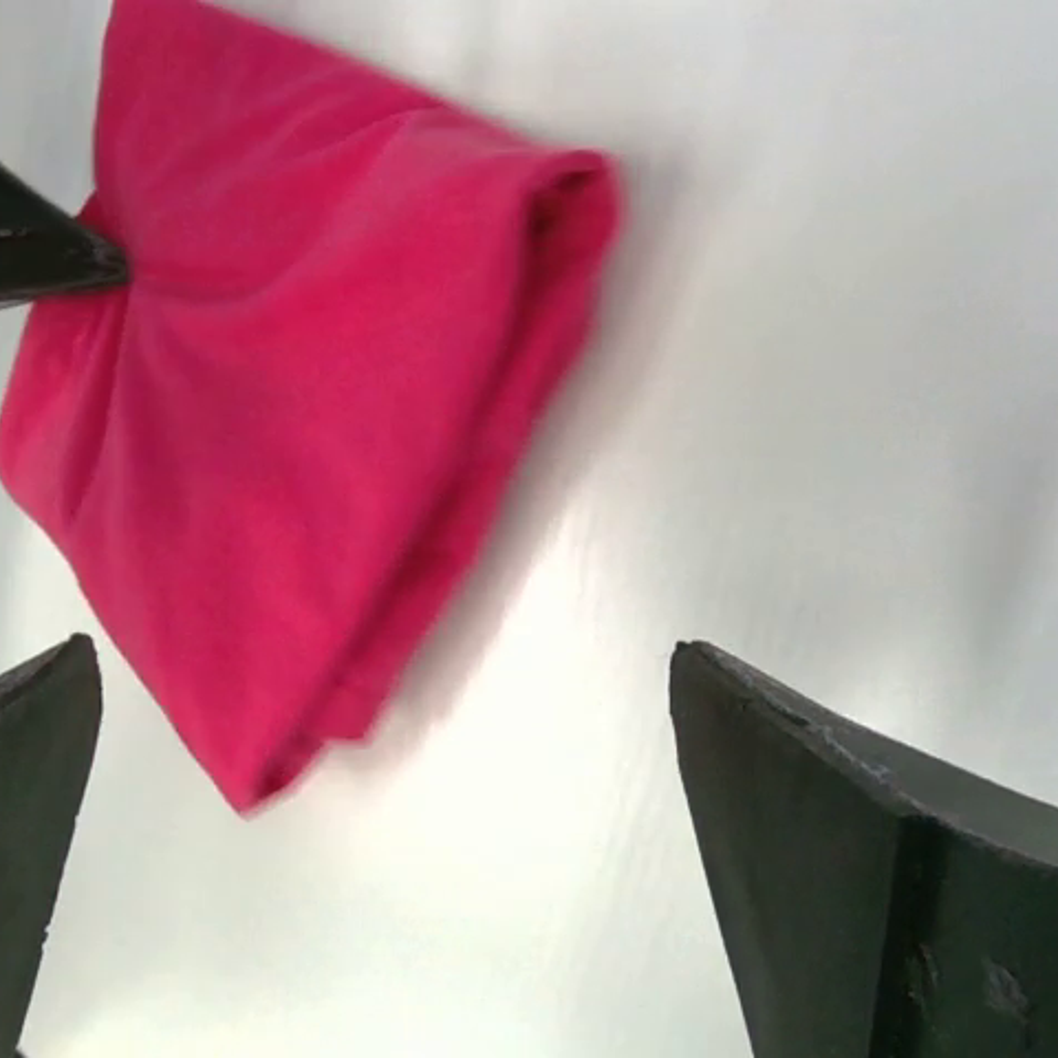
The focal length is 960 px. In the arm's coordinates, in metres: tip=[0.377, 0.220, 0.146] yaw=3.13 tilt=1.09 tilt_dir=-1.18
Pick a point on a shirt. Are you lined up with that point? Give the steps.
Shirt: at (311, 419)
Spot straight below the gripper: (679, 649)
Offset right in the image ≈ -0.107 m
Offset up in the image ≈ 0.070 m
Image right, in the arm's axes = (cos(yaw), sin(yaw)) = (cos(3.13), sin(3.13)) = (-1.000, 0.012)
Image up, in the arm's axes = (-sin(yaw), cos(yaw)) = (-0.012, -1.000)
Move = offset right * image right + offset up * image up = -0.107 * (-1.000, 0.012) + 0.070 * (-0.012, -1.000) = (0.106, -0.071) m
Goal = tip + move = (0.377, 0.220) + (0.106, -0.071) = (0.483, 0.149) m
Length of the move = sqrt(0.106^2 + (-0.071)^2) = 0.128 m
Lined up (within 0.02 m)? 0.128 >= 0.02, so no
